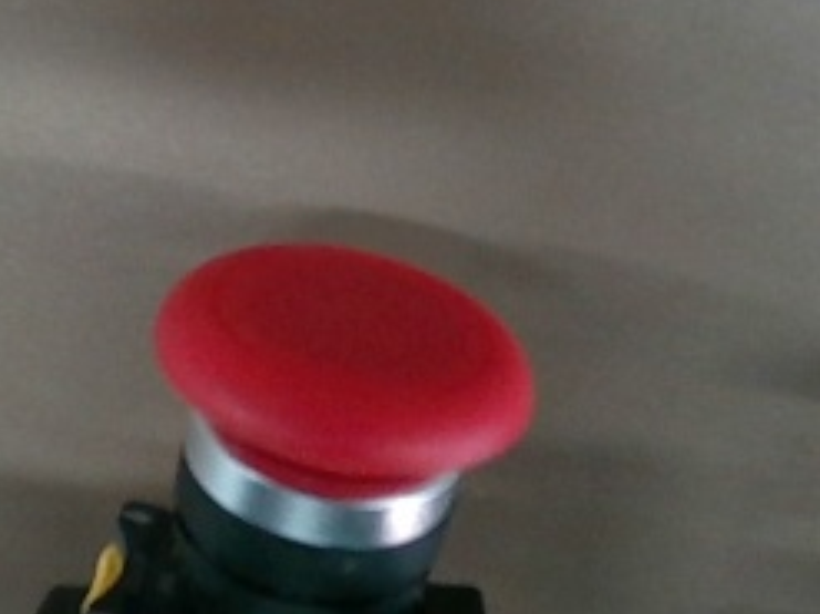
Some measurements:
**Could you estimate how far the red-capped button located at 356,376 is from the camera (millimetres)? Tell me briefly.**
123 mm or so.

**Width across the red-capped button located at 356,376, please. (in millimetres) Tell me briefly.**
36 mm or so.

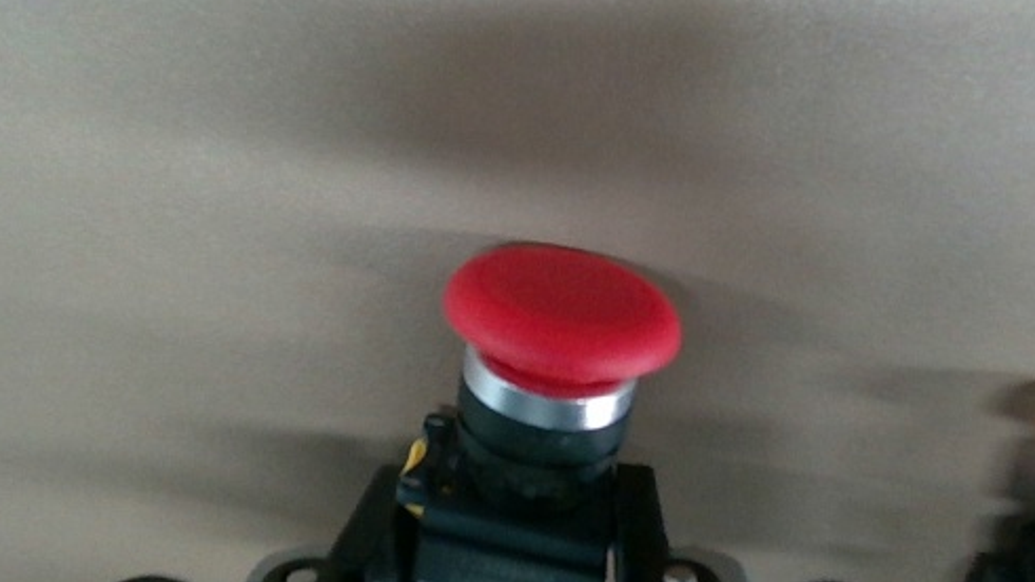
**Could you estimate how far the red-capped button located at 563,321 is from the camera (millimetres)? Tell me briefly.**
124 mm or so.

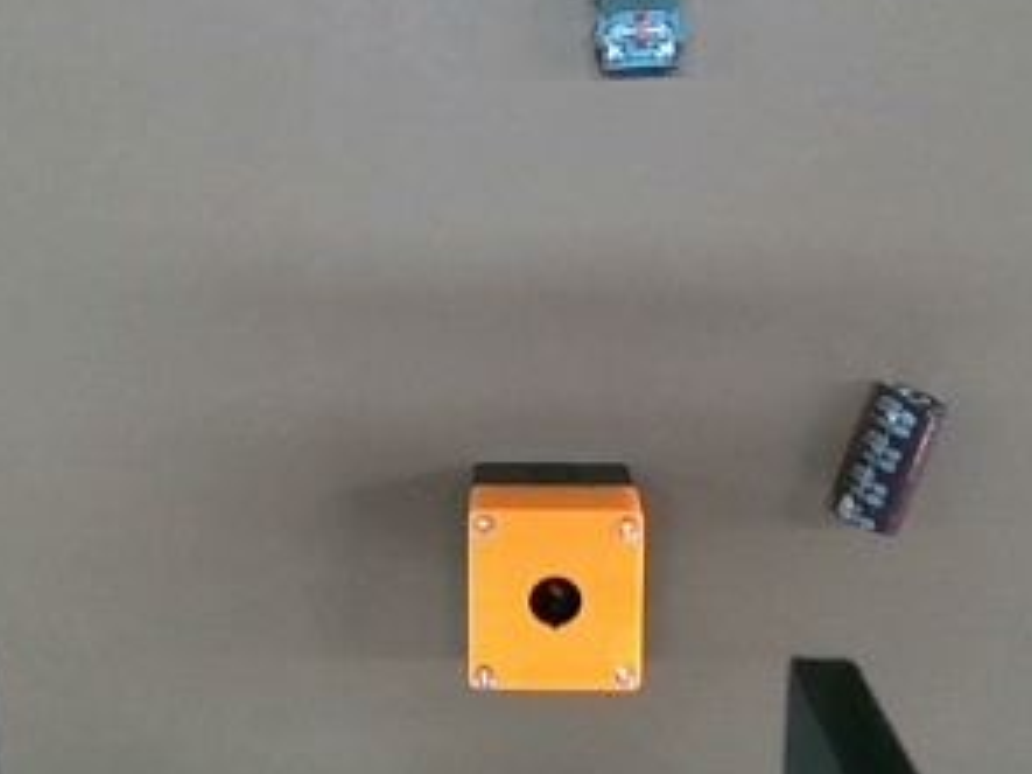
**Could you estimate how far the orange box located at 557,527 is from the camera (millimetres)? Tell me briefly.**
552 mm or so.

